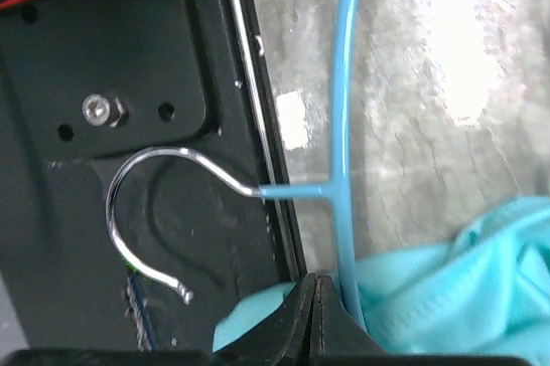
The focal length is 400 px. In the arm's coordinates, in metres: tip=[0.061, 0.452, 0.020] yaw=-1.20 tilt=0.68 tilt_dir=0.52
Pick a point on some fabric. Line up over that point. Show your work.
Fabric: at (511, 288)
Going straight down, the gripper lands at: (318, 280)
Error right in the image ≈ 0.066 m
Error up in the image ≈ 0.005 m, ignoring height (the point only appears below the landing spot because of the viewpoint)
Image right, in the arm's axes = (cos(yaw), sin(yaw)) = (cos(-1.20), sin(-1.20)) = (0.362, -0.932)
Image up, in the arm's axes = (-sin(yaw), cos(yaw)) = (0.932, 0.362)
Move = error right × image right + error up × image up = 0.066 × (0.362, -0.932) + 0.005 × (0.932, 0.362) = (0.029, -0.060) m
Goal = tip + move = (0.061, 0.452) + (0.029, -0.060) = (0.090, 0.392) m
Distance to move = √(0.029² + (-0.060)²) = 0.067 m
Already lined up (within 0.02 m)? 0.067 ≥ 0.02, so no
